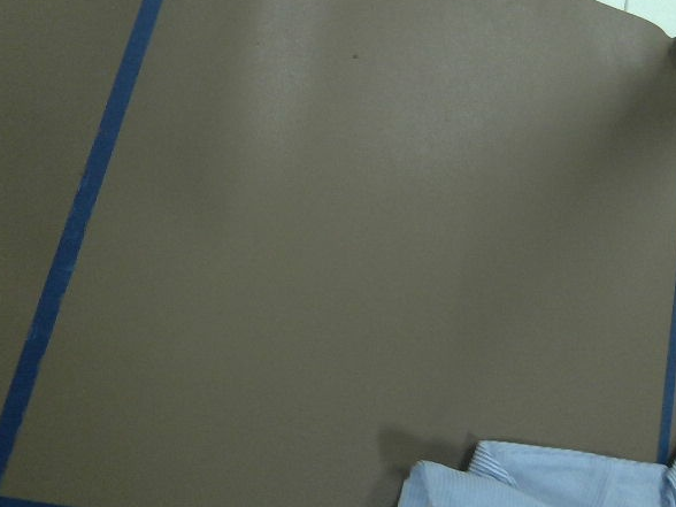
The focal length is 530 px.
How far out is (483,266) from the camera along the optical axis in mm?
339

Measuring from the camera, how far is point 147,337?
0.904 feet

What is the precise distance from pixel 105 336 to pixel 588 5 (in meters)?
0.396

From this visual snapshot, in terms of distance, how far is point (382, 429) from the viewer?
306mm

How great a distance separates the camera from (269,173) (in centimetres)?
30.5

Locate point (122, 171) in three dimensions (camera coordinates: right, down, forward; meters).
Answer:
(-0.113, -0.043, 0.282)

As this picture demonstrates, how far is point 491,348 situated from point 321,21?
0.228m

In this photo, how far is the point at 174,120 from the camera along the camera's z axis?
0.293 metres

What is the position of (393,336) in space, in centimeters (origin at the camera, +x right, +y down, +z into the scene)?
(3.3, 4.9, 31.5)

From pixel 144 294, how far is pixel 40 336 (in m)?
0.051

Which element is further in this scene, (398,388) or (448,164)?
(448,164)

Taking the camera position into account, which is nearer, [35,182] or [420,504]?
[35,182]

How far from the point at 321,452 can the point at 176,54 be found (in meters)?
0.234

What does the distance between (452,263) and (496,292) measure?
35mm

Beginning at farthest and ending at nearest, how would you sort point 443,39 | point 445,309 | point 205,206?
1. point 443,39
2. point 445,309
3. point 205,206

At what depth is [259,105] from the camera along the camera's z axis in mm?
308

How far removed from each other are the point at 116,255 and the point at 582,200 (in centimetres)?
30.0

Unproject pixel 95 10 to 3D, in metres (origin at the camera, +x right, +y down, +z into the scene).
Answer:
(-0.130, -0.131, 0.287)

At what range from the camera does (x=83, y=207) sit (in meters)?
0.274

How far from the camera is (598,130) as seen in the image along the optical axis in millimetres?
381

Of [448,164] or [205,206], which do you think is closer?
[205,206]

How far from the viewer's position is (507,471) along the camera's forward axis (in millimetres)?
324

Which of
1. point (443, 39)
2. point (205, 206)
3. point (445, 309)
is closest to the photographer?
point (205, 206)
